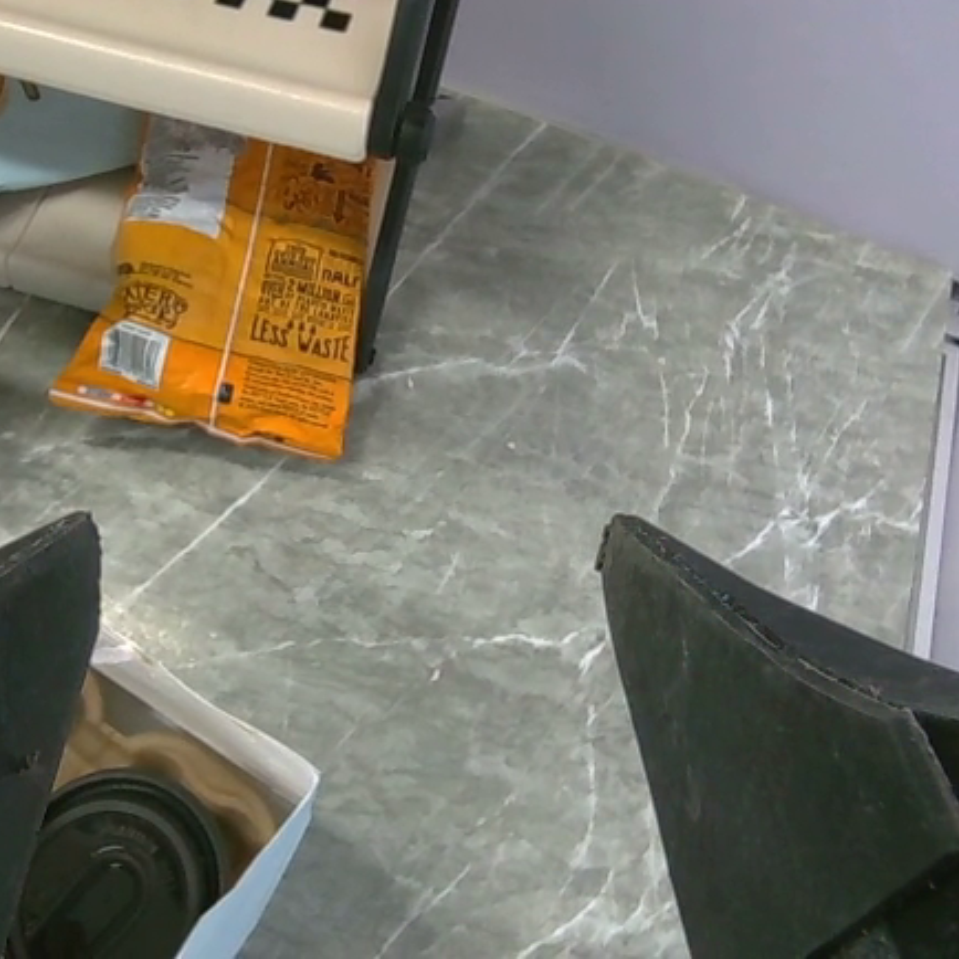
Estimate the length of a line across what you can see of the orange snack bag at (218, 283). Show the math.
Actual span: about 14.5 cm
Edges: (117, 263), (358, 311)
Span in pixels = sqrt((358 - 117)^2 + (311 - 263)^2) = 246 px
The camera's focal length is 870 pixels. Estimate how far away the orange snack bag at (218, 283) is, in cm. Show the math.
Depth = focal length * actual span / span in pixels = 870 * 14.5 / 246 = 51.3 cm
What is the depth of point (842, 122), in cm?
57.9
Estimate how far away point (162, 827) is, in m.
0.34
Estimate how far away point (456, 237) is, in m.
0.62
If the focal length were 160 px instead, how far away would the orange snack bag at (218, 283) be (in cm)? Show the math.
Depth = focal length * actual span / span in pixels = 160 * 14.5 / 246 = 9.4 cm
